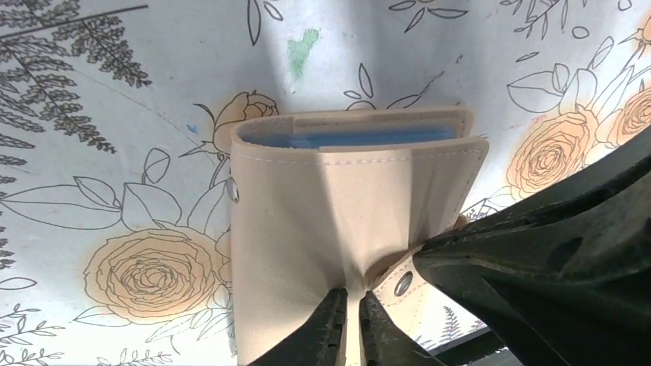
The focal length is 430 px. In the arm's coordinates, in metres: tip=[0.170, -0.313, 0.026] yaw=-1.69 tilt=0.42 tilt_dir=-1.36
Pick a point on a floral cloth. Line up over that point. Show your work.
Floral cloth: at (94, 93)
Where the gripper would land: (334, 266)
Offset right in the picture ~ -0.054 m
Offset up in the picture ~ 0.076 m
Picture right, in the arm's axes = (cos(yaw), sin(yaw)) = (cos(-1.69), sin(-1.69)) = (-0.119, -0.993)
Picture up, in the arm's axes = (-sin(yaw), cos(yaw)) = (0.993, -0.119)
Move = offset right * picture right + offset up * picture up = -0.054 * (-0.119, -0.993) + 0.076 * (0.993, -0.119) = (0.082, 0.045) m
Goal = tip + move = (0.170, -0.313) + (0.082, 0.045) = (0.252, -0.268) m
Distance to move = sqrt(0.082**2 + 0.045**2) = 0.094 m
Lined up already (within 0.02 m)? 0.094 >= 0.02, so no
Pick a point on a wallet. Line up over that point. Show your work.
Wallet: at (353, 178)
Where the gripper would land: (334, 266)
Offset right in the picture ~ 0.000 m
Offset up in the picture ~ 0.051 m
Picture right, in the arm's axes = (cos(yaw), sin(yaw)) = (cos(-1.69), sin(-1.69)) = (-0.119, -0.993)
Picture up, in the arm's axes = (-sin(yaw), cos(yaw)) = (0.993, -0.119)
Move = offset right * picture right + offset up * picture up = 0.000 * (-0.119, -0.993) + 0.051 * (0.993, -0.119) = (0.051, -0.006) m
Goal = tip + move = (0.170, -0.313) + (0.051, -0.006) = (0.221, -0.319) m
Distance to move = sqrt(0.051**2 + (-0.006)**2) = 0.051 m
Lined up already (within 0.02 m)? 0.051 >= 0.02, so no
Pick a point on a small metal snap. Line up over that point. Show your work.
Small metal snap: at (403, 284)
Where the gripper would land: (334, 266)
Offset right in the picture ~ 0.022 m
Offset up in the picture ~ -0.004 m
Picture right, in the arm's axes = (cos(yaw), sin(yaw)) = (cos(-1.69), sin(-1.69)) = (-0.119, -0.993)
Picture up, in the arm's axes = (-sin(yaw), cos(yaw)) = (0.993, -0.119)
Move = offset right * picture right + offset up * picture up = 0.022 * (-0.119, -0.993) + (-0.004) * (0.993, -0.119) = (-0.007, -0.021) m
Goal = tip + move = (0.170, -0.313) + (-0.007, -0.021) = (0.163, -0.334) m
Distance to move = sqrt((-0.007)**2 + (-0.021)**2) = 0.022 m
Lined up already (within 0.02 m)? 0.022 >= 0.02, so no
